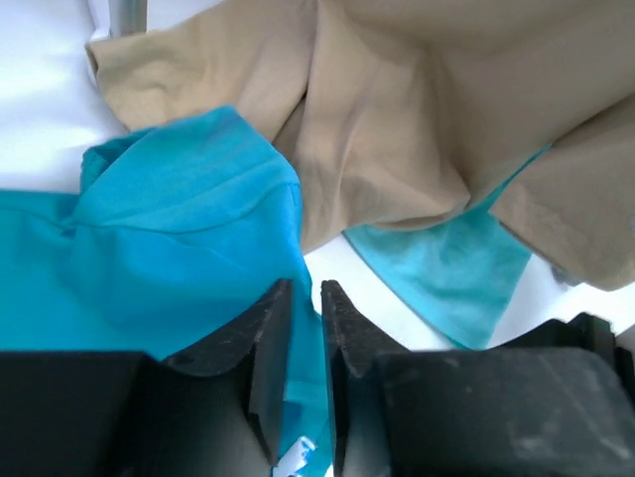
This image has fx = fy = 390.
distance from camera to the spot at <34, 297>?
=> Along the camera's viewing axis, the spot at <34, 297> is 9.7 inches out.
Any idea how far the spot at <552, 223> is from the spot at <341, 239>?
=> A string stretched from the spot at <552, 223> to the spot at <341, 239> would measure 6.7 inches.
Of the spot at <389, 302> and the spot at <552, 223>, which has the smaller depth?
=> Of the two, the spot at <389, 302> and the spot at <552, 223>, the one nearest the camera is the spot at <552, 223>.
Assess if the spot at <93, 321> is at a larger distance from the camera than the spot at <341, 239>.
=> no
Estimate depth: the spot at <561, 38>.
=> Looking through the camera, the spot at <561, 38> is about 10.2 inches away.
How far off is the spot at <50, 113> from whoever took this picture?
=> The camera sees the spot at <50, 113> at a depth of 11.5 inches.
